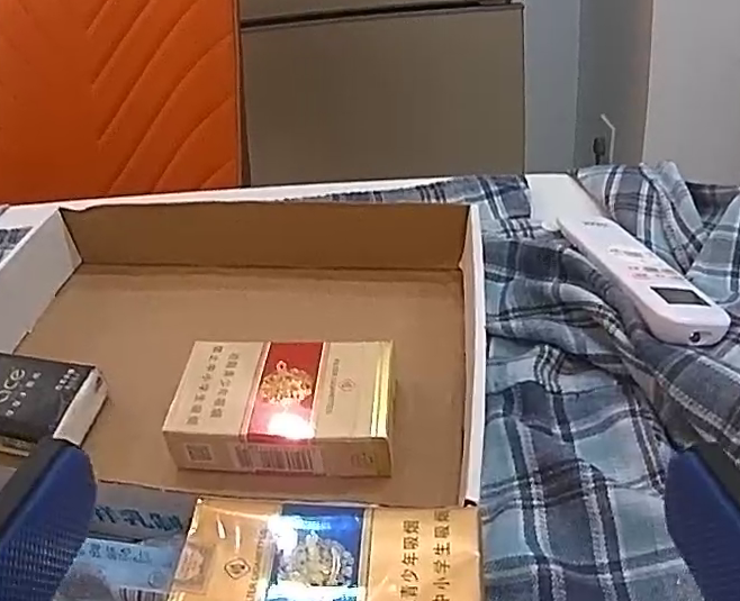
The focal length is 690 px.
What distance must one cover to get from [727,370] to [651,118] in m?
1.07

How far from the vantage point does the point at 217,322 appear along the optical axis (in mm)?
346

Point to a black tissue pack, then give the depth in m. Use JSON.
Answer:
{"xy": [28, 398], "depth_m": 0.275}

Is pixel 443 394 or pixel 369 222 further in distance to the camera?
pixel 369 222

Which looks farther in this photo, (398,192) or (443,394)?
(398,192)

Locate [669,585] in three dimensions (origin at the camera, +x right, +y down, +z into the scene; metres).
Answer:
(0.103, 0.100, 0.209)

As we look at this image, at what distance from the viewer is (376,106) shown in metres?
1.09

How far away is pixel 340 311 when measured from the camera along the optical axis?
1.137 feet

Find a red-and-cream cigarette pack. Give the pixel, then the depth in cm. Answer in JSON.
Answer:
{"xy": [279, 407], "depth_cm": 26.5}

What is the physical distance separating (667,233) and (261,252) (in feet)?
0.76

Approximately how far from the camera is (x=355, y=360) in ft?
0.93

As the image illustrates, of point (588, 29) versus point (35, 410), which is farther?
point (588, 29)

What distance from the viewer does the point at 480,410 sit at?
0.760 feet

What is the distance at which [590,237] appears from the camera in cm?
35.8

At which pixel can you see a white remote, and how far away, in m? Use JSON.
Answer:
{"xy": [644, 284], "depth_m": 0.300}

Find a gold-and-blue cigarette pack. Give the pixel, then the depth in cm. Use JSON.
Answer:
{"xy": [327, 582], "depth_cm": 17.8}

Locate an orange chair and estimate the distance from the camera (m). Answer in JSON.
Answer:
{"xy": [113, 60], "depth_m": 0.623}

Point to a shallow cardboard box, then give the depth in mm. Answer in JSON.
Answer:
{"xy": [474, 349], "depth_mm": 262}

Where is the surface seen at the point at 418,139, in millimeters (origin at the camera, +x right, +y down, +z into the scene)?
(81, -266, 1123)

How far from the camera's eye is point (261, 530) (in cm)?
19.3

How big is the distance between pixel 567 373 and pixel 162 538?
188 mm

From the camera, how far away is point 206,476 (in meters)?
0.27

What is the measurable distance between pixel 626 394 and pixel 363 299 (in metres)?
0.14
